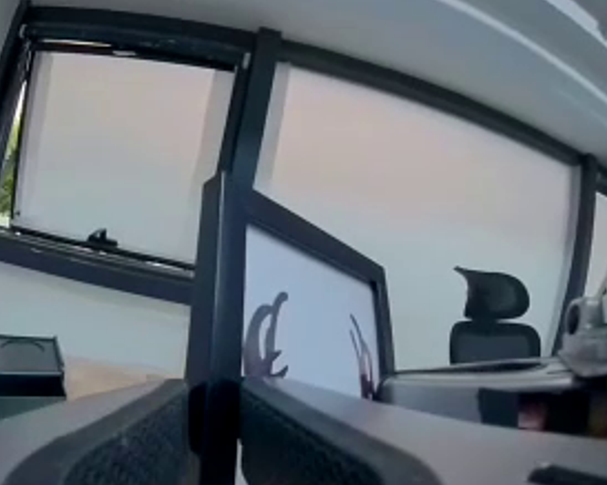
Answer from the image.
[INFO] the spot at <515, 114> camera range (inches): 53.6
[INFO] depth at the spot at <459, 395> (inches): 6.0
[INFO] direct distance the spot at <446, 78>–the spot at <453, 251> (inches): 26.2
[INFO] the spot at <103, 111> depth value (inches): 39.2
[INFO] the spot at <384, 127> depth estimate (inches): 49.0
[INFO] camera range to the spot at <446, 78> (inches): 47.1
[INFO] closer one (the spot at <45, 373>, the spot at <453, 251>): spot at <45, 373>
